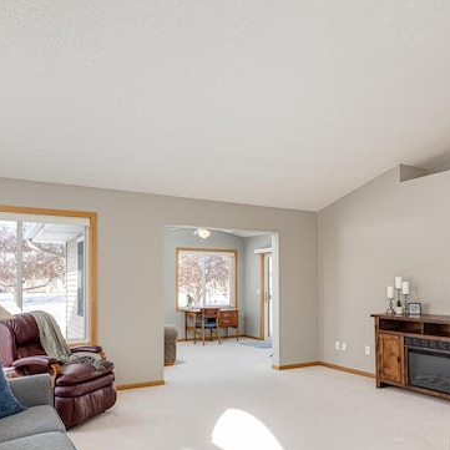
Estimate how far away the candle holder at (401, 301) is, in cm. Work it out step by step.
Opposite edges: (401, 286), (401, 315)
Actual size ≈ 35.4 cm
Size in the image = 315 - 286 = 29 px
Focal length ≈ 430 px
Distance from the camera = focal length · actual size / size in the image = 430 · 35.4 / 29 = 524.9 cm
